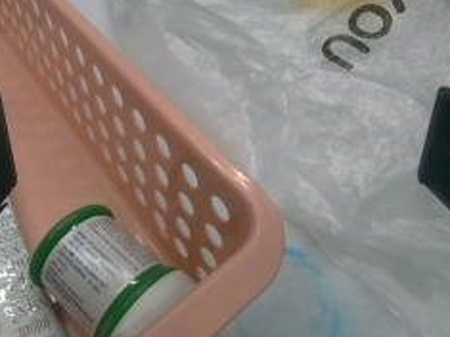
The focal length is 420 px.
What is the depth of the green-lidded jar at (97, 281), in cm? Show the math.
Actual size ≈ 3.3 cm
Edge pixels: (67, 310), (138, 243)
Apparent size = √((138 − 67)² + (310 − 243)²) = 98 px
Distance from the camera = focal length × actual size / apparent size = 420 × 3.3 / 98 = 14.1 cm
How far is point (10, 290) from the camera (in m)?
0.159
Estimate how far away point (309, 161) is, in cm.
22.8
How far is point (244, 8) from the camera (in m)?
0.322
